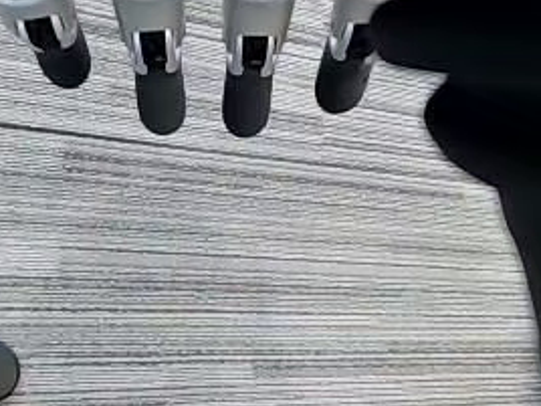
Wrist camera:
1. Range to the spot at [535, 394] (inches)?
roughly 30.5 in
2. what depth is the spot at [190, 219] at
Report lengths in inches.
roughly 22.8 in
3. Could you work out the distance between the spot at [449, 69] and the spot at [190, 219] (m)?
roughly 0.521 m
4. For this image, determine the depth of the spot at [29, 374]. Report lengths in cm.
roughly 50.6 cm
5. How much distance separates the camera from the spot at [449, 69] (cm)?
roughly 6.8 cm
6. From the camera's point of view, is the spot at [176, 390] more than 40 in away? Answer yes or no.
no
